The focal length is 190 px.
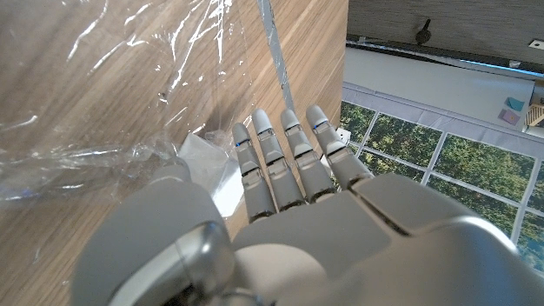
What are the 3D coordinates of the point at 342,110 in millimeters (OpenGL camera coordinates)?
(270, 147, -749)

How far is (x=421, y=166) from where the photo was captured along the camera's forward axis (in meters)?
0.610

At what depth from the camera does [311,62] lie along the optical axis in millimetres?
333

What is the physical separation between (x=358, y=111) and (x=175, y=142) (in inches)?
27.68

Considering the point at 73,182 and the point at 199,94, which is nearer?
the point at 73,182

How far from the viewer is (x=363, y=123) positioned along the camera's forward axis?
71.5 cm

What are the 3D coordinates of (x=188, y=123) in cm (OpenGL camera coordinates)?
(-7.7, 2.4, -17.5)

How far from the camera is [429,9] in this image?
1.277 meters

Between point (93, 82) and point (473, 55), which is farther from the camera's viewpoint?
point (473, 55)

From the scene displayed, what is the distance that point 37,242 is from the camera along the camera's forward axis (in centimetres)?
11.6

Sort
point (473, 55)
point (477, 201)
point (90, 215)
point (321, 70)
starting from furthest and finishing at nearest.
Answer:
point (473, 55)
point (477, 201)
point (321, 70)
point (90, 215)

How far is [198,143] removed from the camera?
0.588 ft

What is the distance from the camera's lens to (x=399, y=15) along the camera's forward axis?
1.385 m

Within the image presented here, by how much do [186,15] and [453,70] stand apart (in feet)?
6.395

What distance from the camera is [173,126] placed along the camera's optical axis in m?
0.164

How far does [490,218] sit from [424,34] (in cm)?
135.6

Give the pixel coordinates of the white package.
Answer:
(210, 170)

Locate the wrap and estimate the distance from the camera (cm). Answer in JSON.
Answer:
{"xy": [123, 162], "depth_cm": 14.1}

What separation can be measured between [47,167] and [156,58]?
8.8 centimetres
